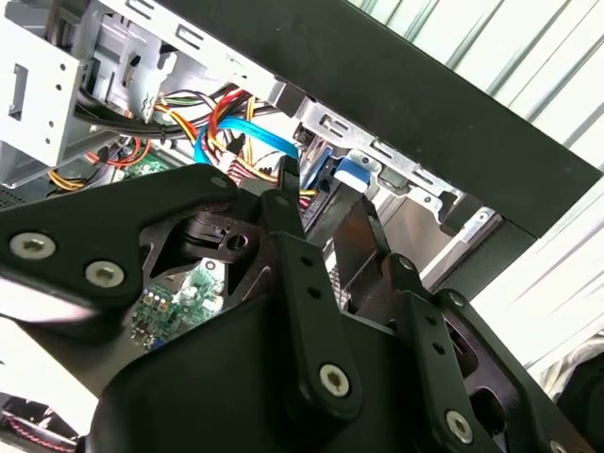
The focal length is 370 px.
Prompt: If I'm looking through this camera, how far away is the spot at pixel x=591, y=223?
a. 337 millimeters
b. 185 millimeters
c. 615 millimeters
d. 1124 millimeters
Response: a

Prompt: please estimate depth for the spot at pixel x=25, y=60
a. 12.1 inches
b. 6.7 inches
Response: b

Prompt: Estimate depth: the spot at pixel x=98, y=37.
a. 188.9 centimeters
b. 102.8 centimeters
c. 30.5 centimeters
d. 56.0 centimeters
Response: c

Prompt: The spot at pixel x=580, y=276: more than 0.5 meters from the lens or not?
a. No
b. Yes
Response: a

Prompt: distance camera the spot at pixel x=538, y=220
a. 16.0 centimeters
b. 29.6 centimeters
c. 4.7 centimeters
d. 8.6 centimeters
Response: a

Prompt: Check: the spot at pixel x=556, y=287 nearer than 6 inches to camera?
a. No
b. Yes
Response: a

